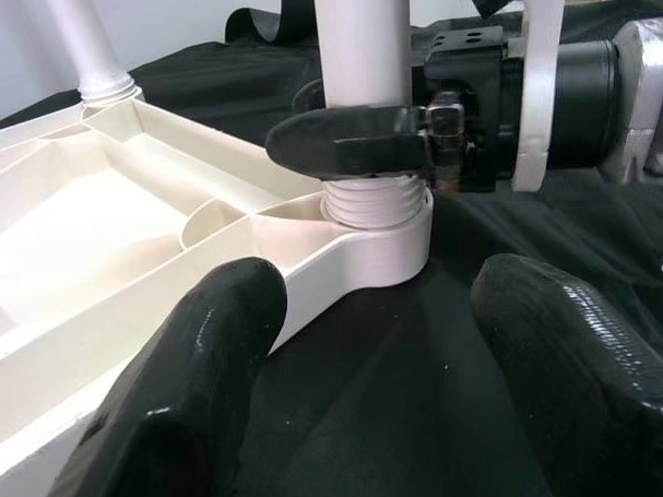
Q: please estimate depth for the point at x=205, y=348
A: 6.5 cm.
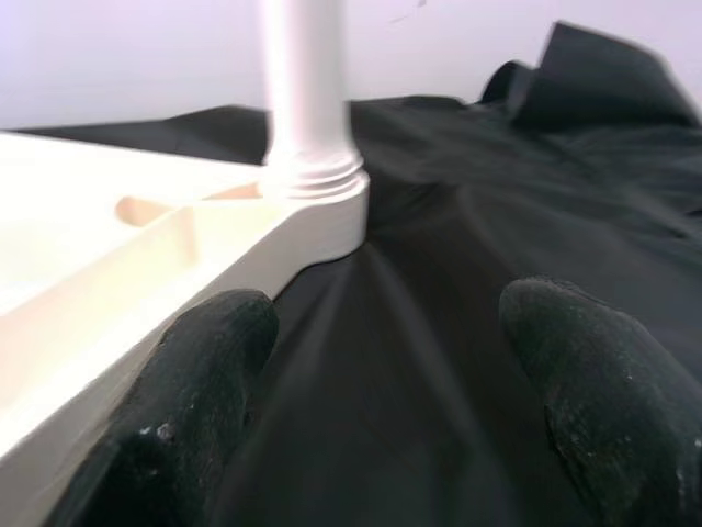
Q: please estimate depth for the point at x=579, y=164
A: 32.6 cm.
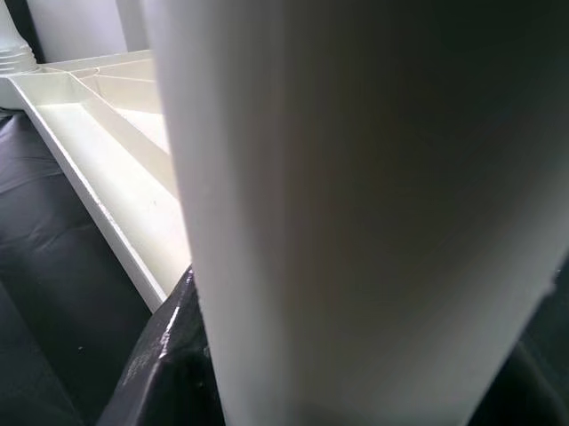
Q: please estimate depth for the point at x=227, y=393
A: 6.6 cm.
